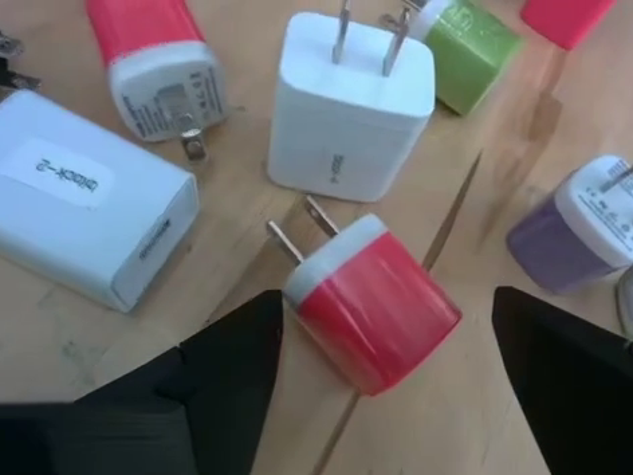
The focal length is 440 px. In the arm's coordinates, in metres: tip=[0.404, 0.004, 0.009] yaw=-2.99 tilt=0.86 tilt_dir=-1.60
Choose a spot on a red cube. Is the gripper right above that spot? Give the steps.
Red cube: pixel (369, 309)
Where the gripper would land: (401, 312)
Error right in the picture ≈ -0.010 m
Error up in the picture ≈ -0.001 m
Picture right, in the arm's axes = (cos(yaw), sin(yaw)) = (cos(-2.99), sin(-2.99)) = (-0.989, -0.151)
Picture up, in the arm's axes = (-sin(yaw), cos(yaw)) = (0.151, -0.989)
Move = error right * picture right + error up * picture up = -0.010 * (-0.989, -0.151) + (-0.001) * (0.151, -0.989) = (0.010, 0.002) m
Target = tip + move = (0.404, 0.004) + (0.010, 0.002) = (0.414, 0.006) m
Distance to move = sqrt(0.010^2 + 0.002^2) = 0.010 m
Lined up (within 0.02 m)? 0.010 < 0.02, so yes
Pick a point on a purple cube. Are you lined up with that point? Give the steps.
Purple cube: pixel (594, 222)
Where the gripper would land: (401, 312)
Error right in the picture ≈ 0.051 m
Error up in the picture ≈ 0.025 m
Picture right, in the arm's axes = (cos(yaw), sin(yaw)) = (cos(-2.99), sin(-2.99)) = (-0.989, -0.151)
Picture up, in the arm's axes = (-sin(yaw), cos(yaw)) = (0.151, -0.989)
Move = error right * picture right + error up * picture up = 0.051 * (-0.989, -0.151) + 0.025 * (0.151, -0.989) = (-0.047, -0.032) m
Target = tip + move = (0.404, 0.004) + (-0.047, -0.032) = (0.357, -0.028) m
Distance to move = sqrt((-0.047)^2 + (-0.032)^2) = 0.057 m
Lined up (within 0.02 m)? 0.057 >= 0.02, so no
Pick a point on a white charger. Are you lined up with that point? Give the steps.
White charger: pixel (349, 110)
Where the gripper would land: (401, 312)
Error right in the picture ≈ -0.019 m
Error up in the picture ≈ 0.043 m
Picture right, in the arm's axes = (cos(yaw), sin(yaw)) = (cos(-2.99), sin(-2.99)) = (-0.989, -0.151)
Picture up, in the arm's axes = (-sin(yaw), cos(yaw)) = (0.151, -0.989)
Move = error right * picture right + error up * picture up = -0.019 * (-0.989, -0.151) + 0.043 * (0.151, -0.989) = (0.025, -0.040) m
Target = tip + move = (0.404, 0.004) + (0.025, -0.040) = (0.429, -0.036) m
Distance to move = sqrt(0.025^2 + (-0.040)^2) = 0.047 m
Lined up (within 0.02 m)? 0.047 >= 0.02, so no
